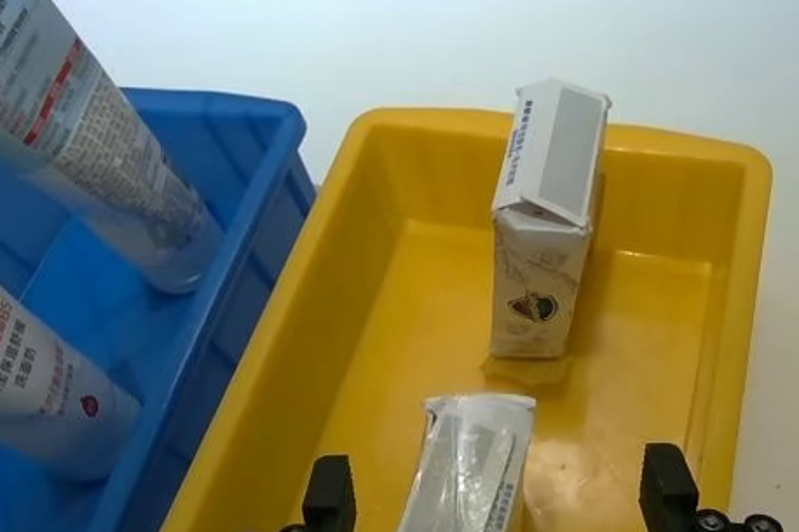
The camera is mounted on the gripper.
Input: check: width of the upright carton near (541, 245) < 0.7 inches? Return a boolean.
Output: False
Input: Estimate the actual length of the upright carton near (541, 245). (Unit: inches)
Output: Maybe 4.6 inches.
Input: Which is the far one, the flat-lying carton near (454, 513) or the yellow tray?
Output: The yellow tray is deeper.
